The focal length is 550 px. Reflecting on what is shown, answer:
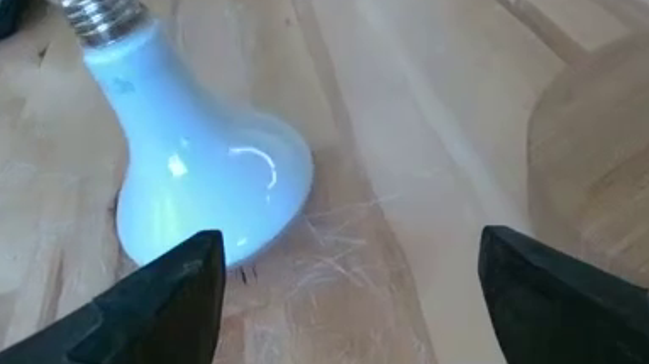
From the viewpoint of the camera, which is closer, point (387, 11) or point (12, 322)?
point (12, 322)

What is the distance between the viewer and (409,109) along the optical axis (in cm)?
28.6

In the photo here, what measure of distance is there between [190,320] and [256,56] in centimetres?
31.6

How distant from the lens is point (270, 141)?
229mm

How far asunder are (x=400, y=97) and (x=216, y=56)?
163 millimetres

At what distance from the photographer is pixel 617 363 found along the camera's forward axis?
2.68 inches

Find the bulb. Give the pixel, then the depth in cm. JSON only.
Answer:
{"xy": [194, 163], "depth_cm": 20.9}

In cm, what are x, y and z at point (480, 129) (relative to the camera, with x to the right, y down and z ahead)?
(7.4, -2.5, 26.0)

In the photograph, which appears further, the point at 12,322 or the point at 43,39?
the point at 43,39

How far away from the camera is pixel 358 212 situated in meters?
0.242

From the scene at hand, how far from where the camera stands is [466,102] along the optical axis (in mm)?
278

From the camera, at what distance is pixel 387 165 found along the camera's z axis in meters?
0.259

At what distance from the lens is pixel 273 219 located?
8.69 inches

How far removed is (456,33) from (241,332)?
219 mm

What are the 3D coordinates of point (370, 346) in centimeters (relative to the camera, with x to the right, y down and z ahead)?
(1.6, 5.8, 19.4)

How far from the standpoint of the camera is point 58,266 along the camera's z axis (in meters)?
0.271

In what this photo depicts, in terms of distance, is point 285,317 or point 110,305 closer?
point 110,305

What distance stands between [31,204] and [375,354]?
23.9 centimetres
